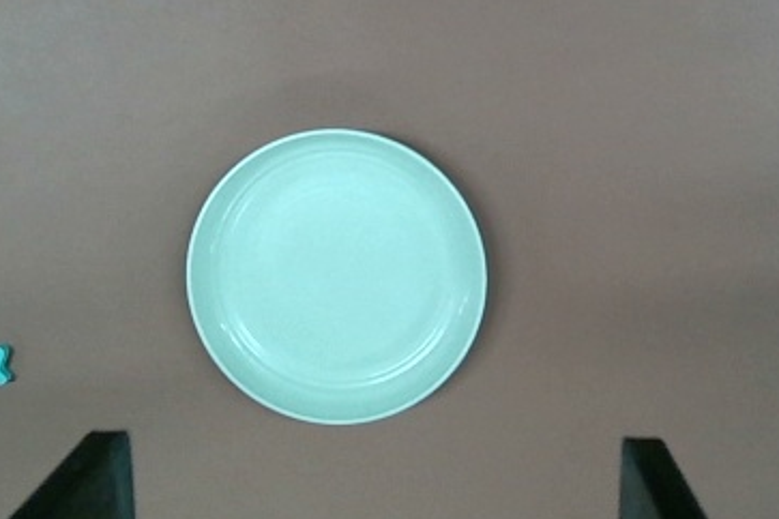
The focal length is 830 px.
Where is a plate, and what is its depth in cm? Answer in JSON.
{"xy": [335, 258], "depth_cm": 56.9}
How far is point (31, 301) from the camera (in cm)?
58.0
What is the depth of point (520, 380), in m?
0.579
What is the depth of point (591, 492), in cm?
58.5
